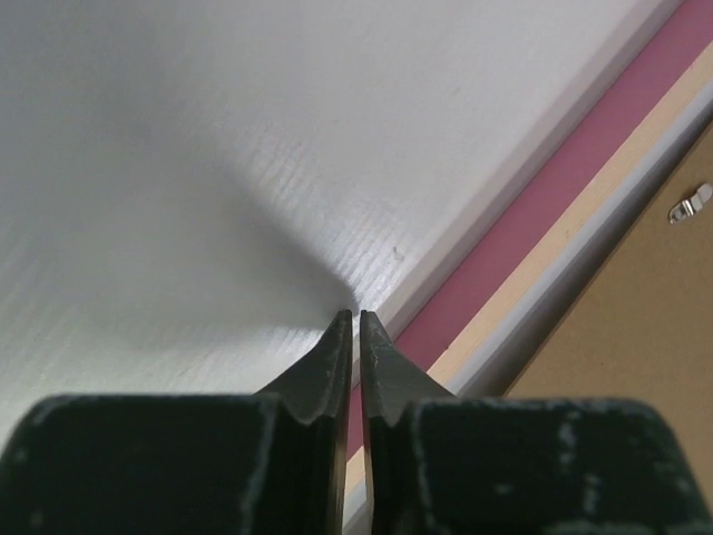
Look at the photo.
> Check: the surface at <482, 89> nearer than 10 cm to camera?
No.
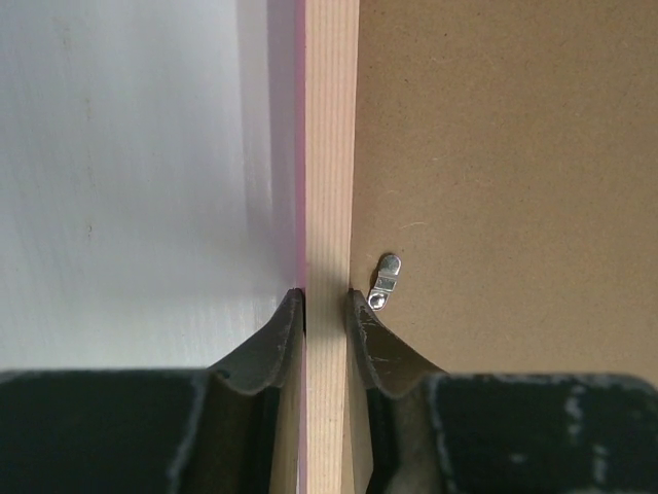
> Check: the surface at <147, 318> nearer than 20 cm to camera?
Yes.
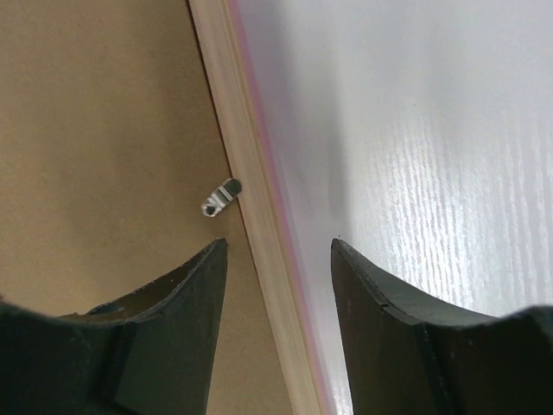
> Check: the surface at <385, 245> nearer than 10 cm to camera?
No.
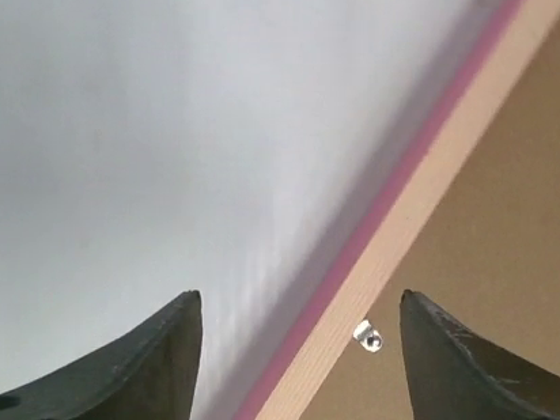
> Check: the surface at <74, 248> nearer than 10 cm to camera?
No.
